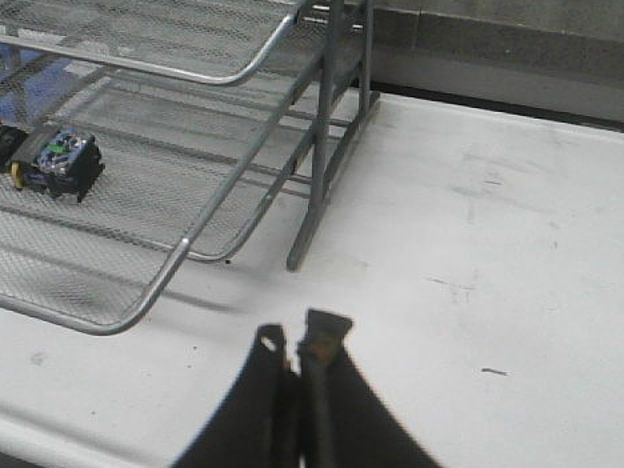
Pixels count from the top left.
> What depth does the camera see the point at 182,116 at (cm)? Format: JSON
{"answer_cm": 63.3}
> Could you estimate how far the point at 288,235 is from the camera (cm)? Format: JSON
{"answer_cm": 52.0}
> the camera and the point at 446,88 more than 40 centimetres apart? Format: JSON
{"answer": true}
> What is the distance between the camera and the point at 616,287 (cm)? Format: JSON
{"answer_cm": 49.6}
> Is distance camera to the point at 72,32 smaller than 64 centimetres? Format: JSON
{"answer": true}
